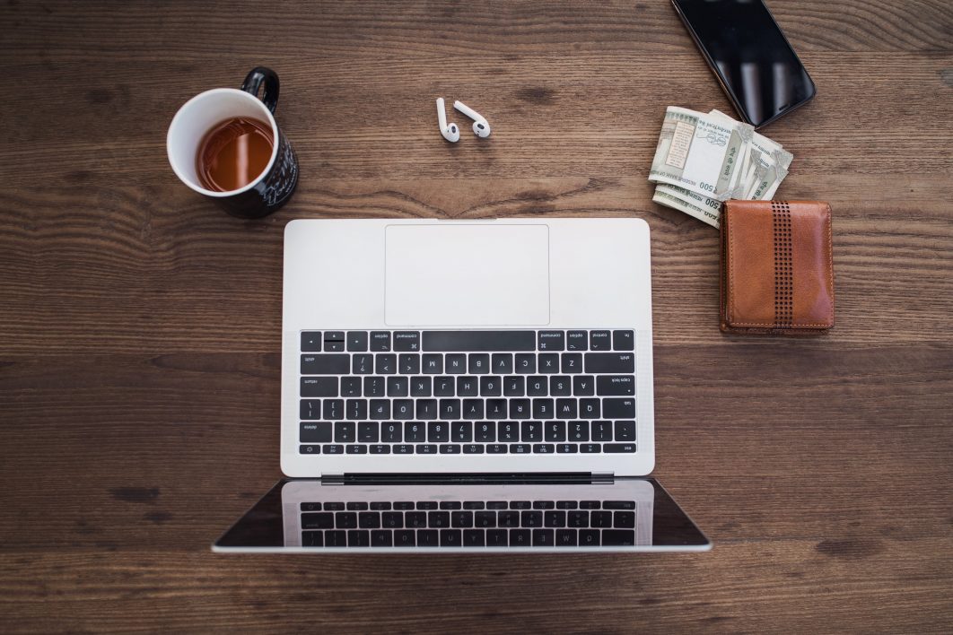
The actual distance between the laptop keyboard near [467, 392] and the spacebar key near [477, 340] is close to 0.044 meters.
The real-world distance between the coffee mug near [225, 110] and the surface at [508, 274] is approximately 0.263 meters.
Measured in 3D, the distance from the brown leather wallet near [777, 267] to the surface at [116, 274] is 0.565 meters.
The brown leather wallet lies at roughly 0.666 meters from the camera.
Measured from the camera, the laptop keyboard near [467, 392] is 0.648 meters away.
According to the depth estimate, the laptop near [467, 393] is 0.648 meters from the camera.
